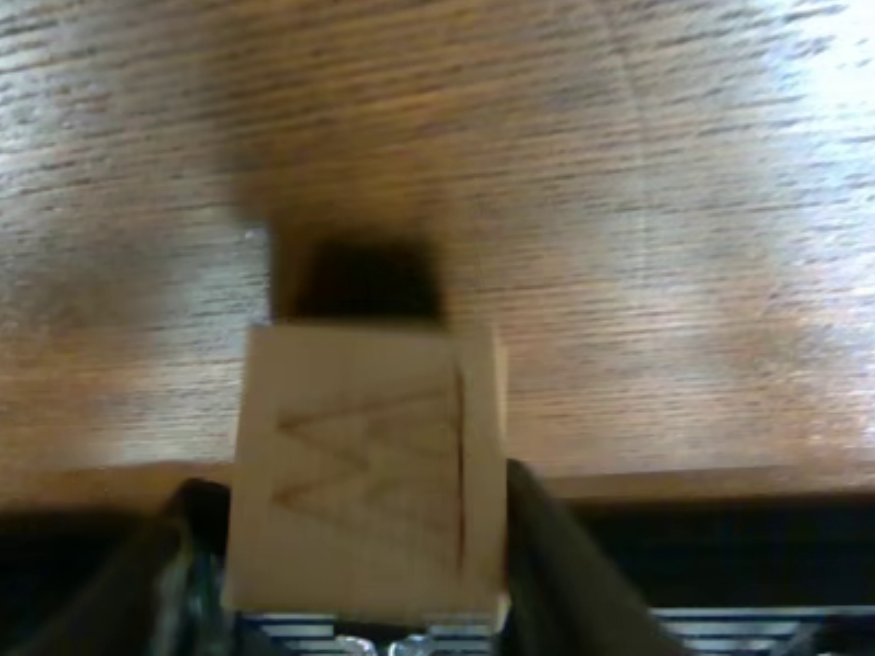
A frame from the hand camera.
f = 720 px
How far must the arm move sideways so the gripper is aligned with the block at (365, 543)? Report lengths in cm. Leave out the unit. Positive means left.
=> -0.5
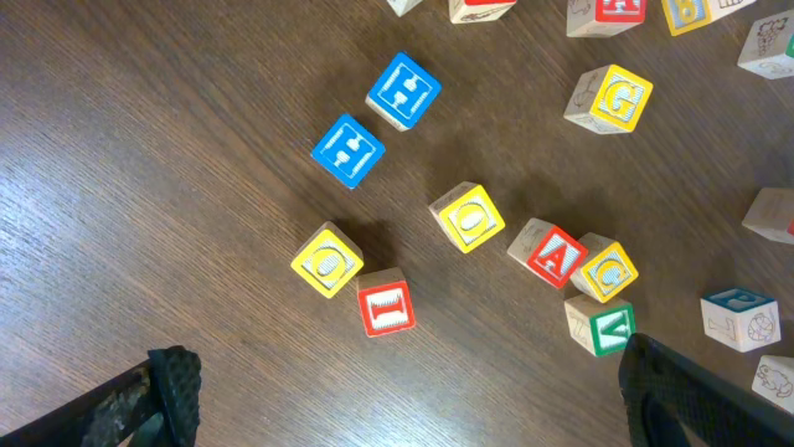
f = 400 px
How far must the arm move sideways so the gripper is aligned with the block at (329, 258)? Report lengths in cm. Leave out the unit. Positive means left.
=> 3.8
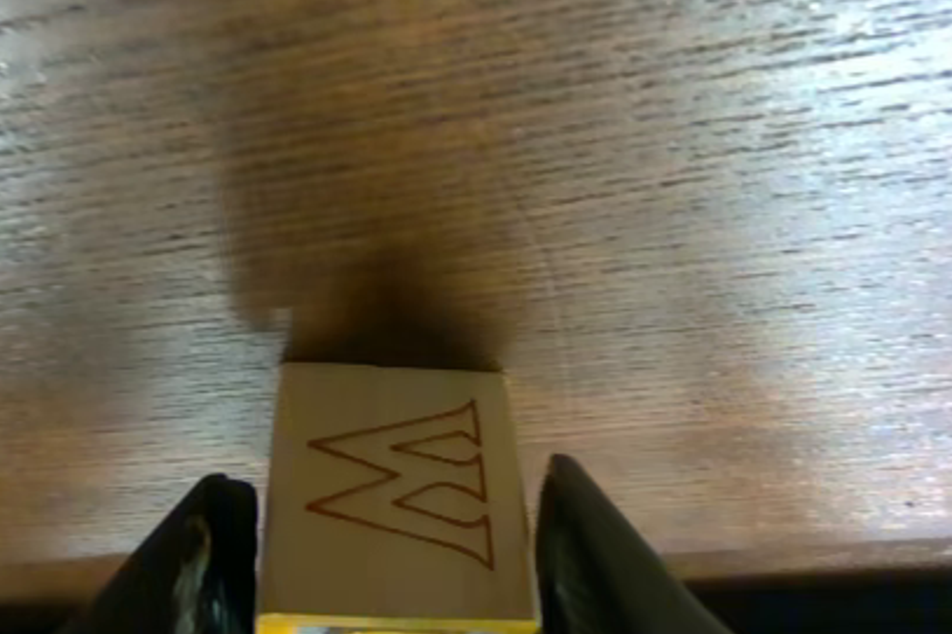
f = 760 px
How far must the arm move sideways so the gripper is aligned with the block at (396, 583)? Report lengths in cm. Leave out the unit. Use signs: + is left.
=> -0.4
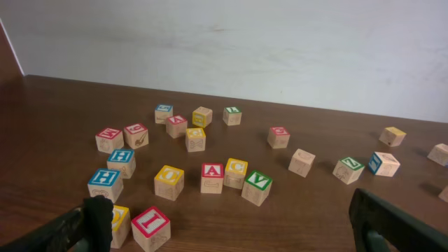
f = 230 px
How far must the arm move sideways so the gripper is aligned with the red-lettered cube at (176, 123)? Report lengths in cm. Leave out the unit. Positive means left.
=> 8.7
